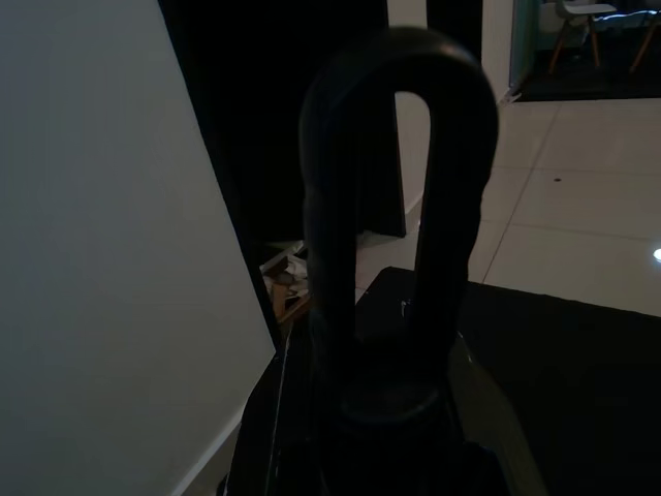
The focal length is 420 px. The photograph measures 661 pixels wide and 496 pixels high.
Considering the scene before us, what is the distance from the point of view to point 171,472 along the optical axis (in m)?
0.805

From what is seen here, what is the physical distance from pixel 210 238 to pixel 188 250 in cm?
5.4

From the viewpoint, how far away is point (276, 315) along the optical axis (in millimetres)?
1093

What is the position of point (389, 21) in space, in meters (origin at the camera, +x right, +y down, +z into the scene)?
(0.187, -0.656, 1.255)

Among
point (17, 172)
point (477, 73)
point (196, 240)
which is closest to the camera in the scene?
point (477, 73)

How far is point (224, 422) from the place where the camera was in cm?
90.8

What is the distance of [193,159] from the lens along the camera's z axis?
737 millimetres

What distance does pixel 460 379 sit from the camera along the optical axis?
73 millimetres

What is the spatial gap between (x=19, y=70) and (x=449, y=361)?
0.618 metres

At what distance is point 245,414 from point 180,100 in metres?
0.713

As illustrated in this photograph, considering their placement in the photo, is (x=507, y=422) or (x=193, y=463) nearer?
(x=507, y=422)

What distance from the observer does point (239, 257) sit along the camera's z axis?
0.871 meters

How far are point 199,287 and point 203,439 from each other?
0.330 metres

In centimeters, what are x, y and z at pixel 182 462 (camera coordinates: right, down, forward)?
(-28.6, 43.8, 82.1)

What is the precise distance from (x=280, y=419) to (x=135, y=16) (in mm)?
698

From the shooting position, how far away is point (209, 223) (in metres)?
0.791

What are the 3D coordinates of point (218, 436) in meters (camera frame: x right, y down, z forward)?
(-0.234, 0.422, 0.896)

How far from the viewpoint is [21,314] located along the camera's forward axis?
548 millimetres

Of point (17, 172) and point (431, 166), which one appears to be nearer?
point (431, 166)

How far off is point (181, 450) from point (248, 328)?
0.268 meters

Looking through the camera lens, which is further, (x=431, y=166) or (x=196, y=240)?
(x=196, y=240)

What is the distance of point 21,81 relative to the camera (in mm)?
504

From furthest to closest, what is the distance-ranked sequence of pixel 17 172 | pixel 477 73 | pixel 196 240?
pixel 196 240 > pixel 17 172 > pixel 477 73
